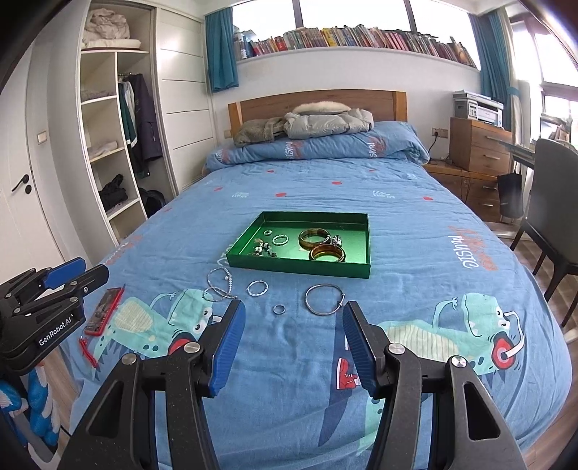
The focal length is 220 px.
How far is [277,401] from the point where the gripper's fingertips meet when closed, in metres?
0.198

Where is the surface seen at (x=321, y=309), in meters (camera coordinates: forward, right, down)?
(0.359, 0.045, 0.104)

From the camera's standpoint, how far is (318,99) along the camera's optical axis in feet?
5.081

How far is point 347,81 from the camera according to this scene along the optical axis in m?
1.451

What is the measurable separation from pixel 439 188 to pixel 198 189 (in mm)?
1211

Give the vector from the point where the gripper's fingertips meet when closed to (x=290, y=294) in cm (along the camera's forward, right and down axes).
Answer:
(26.5, -0.7, 5.0)

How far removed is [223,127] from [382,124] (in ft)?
4.794

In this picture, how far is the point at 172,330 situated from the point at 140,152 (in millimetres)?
1437

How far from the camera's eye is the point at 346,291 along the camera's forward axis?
383mm

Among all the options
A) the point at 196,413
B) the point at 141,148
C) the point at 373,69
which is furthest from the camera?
the point at 373,69

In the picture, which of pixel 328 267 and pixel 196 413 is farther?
pixel 328 267

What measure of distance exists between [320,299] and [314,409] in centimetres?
19.1

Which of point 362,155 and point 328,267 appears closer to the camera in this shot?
point 328,267

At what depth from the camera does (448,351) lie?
0.250 meters

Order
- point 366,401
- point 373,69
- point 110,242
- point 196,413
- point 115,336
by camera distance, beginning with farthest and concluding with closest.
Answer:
point 373,69 → point 110,242 → point 115,336 → point 366,401 → point 196,413

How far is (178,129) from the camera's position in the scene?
1.405 metres

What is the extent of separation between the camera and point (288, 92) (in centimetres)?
159.8

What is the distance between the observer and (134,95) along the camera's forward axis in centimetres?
100.1

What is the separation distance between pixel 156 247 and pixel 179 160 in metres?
1.203

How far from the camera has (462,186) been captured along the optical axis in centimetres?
133.8

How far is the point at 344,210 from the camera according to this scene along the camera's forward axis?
26.69 inches

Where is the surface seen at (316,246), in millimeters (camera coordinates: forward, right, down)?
(503, 49, 0)

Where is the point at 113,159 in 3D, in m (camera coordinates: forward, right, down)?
(1.046, -1.221, -0.589)

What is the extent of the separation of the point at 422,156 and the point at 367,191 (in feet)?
2.747

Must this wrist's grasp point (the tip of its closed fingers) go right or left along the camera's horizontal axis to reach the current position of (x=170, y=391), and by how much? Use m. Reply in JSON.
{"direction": "left", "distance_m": 0.041}

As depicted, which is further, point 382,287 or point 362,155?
point 362,155

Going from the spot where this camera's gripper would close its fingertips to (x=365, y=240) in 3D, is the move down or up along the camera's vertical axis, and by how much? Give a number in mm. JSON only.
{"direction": "up", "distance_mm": 51}
